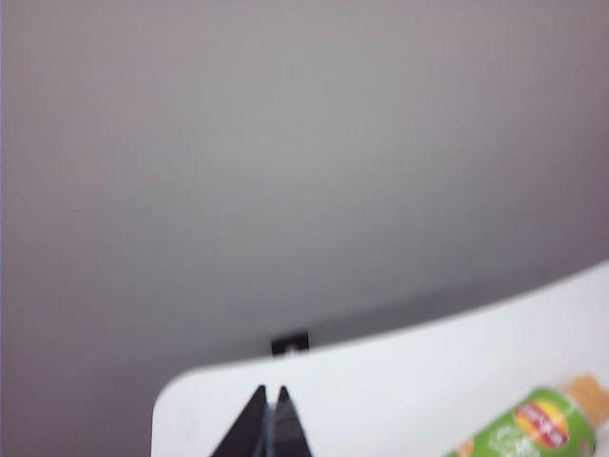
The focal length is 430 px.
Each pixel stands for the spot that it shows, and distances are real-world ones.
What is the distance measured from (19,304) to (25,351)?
11.1 cm

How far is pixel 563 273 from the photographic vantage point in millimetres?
1107

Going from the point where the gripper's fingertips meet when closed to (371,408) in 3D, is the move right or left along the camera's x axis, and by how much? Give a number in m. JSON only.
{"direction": "right", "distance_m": 0.073}

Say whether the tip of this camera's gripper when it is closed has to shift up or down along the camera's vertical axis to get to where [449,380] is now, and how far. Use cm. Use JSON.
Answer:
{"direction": "down", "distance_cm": 13.3}

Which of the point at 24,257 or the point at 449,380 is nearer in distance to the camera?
the point at 449,380

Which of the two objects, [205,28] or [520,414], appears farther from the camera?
[205,28]

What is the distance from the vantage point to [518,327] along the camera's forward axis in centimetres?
55.7

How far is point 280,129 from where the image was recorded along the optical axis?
0.731 metres

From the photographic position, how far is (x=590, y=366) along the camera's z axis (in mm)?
496

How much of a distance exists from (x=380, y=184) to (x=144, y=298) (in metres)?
0.501

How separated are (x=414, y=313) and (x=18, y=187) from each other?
83.2cm

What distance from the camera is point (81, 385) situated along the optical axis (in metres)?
0.880

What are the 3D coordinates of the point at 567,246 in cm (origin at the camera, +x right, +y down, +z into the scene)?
(62.3, 4.0, 106.1)

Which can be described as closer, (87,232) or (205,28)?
(205,28)

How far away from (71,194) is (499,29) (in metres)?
0.763

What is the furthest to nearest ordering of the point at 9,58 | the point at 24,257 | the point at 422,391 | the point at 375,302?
the point at 375,302 → the point at 24,257 → the point at 9,58 → the point at 422,391

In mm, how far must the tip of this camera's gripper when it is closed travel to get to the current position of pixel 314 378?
439

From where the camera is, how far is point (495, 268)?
1.030 meters

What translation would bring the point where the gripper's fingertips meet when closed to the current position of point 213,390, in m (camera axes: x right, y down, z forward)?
(-0.107, 0.151, 0.413)

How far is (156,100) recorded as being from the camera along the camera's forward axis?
25.93 inches

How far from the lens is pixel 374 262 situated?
36.63 inches

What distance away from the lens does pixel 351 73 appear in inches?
28.25

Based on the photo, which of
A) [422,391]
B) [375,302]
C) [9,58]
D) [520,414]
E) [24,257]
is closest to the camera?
[520,414]

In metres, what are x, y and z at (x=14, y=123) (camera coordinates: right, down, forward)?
(-0.428, -0.153, 0.623)

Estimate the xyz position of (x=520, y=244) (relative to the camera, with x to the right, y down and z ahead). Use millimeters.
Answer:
(487, 34, 1015)

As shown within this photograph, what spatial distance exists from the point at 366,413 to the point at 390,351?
9.4cm

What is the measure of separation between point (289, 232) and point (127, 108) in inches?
13.89
